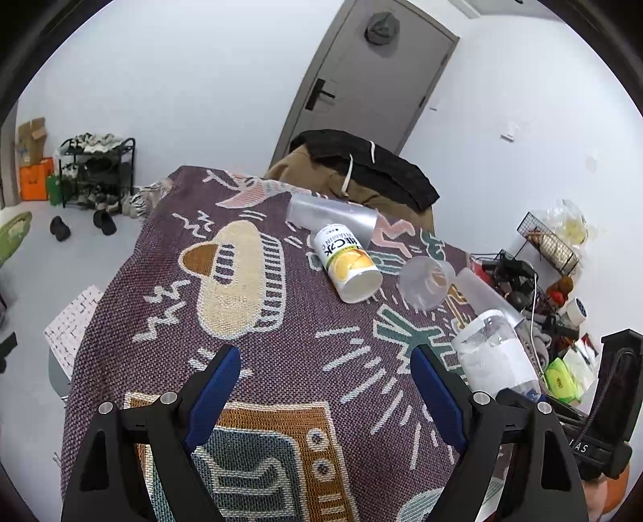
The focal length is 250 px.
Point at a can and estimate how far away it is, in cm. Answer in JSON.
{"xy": [356, 278], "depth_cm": 30.1}
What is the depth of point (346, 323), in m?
0.307
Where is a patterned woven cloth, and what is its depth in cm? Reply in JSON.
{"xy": [324, 432], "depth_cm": 19.0}
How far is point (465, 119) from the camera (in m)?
1.075
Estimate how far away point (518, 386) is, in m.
0.149
